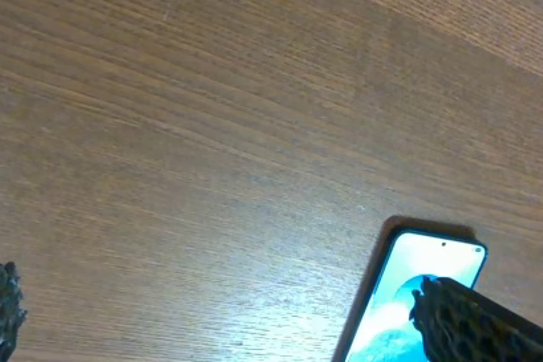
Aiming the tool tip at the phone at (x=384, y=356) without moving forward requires 4.3 inches to the right and 7.6 inches down.
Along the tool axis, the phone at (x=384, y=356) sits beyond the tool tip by 5.3 inches.
